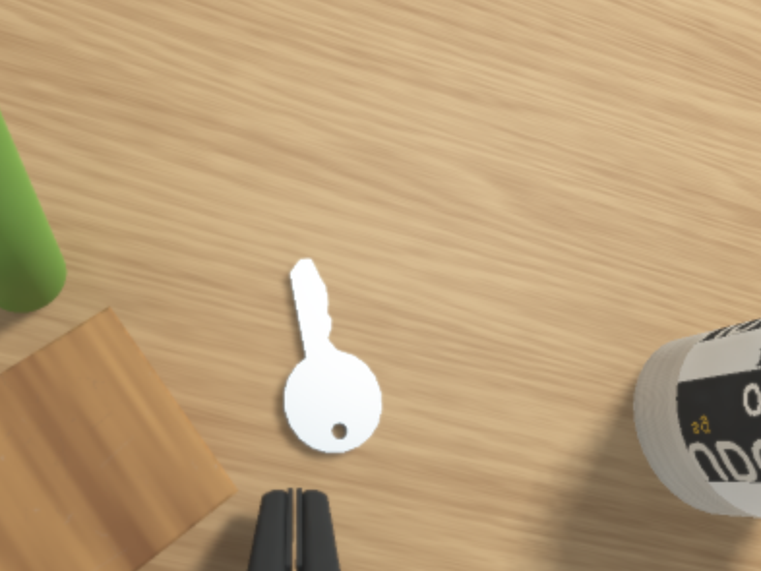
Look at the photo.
Tell me the distance from the viewpoint to the key. Answer: 15.1 cm
In this image, is the cube less than 7 cm from the tips of the fingers? Answer: yes
to point at the key how must the gripper move in left right and up down Answer: right 0.7 cm / up 1.4 cm
